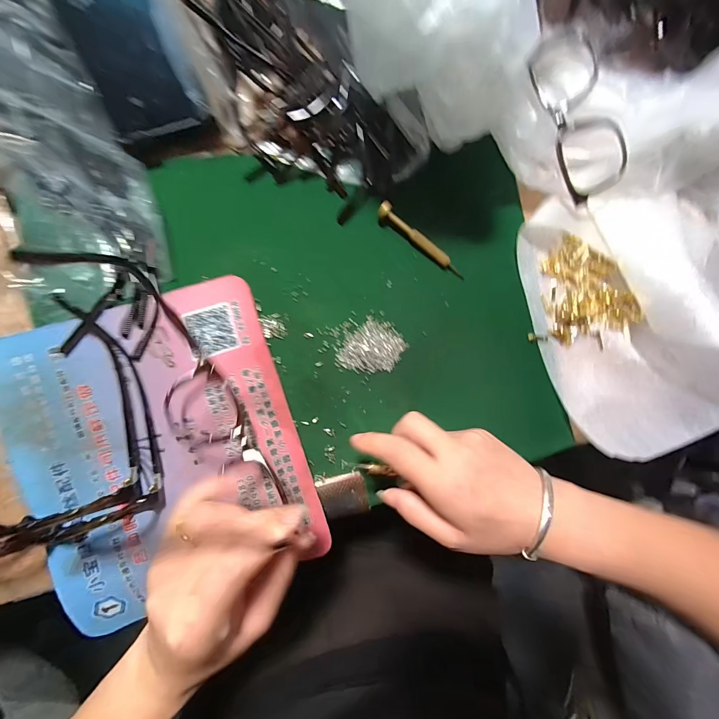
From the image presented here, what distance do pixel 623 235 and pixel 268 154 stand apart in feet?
1.039

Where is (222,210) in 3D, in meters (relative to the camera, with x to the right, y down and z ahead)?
(-0.113, -0.122, 0.279)

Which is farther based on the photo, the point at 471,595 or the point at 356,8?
the point at 471,595

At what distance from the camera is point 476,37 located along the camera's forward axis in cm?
18.7

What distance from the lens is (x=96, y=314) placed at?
0.855 ft

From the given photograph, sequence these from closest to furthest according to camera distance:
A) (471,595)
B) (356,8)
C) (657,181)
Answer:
1. (356,8)
2. (657,181)
3. (471,595)

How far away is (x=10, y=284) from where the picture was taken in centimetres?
25.6

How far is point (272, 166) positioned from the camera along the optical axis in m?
0.288

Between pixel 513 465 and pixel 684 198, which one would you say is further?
pixel 684 198

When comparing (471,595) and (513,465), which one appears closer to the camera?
(513,465)

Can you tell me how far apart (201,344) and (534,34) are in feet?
0.959

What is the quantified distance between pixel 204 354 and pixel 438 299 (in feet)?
0.665

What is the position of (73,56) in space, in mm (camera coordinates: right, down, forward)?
(-204, -217, 242)

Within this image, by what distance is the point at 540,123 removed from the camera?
286 mm

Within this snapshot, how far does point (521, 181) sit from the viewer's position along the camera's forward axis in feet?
0.992

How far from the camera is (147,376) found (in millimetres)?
266

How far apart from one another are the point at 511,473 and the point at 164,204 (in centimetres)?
32.6

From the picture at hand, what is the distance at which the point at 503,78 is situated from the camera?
204 mm

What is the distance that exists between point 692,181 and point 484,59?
254mm

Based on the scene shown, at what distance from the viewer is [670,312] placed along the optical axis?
269mm

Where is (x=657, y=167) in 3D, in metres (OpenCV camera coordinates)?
(0.258, -0.166, 0.294)

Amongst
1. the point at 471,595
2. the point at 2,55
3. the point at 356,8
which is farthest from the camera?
the point at 471,595

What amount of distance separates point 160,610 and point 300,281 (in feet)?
0.756
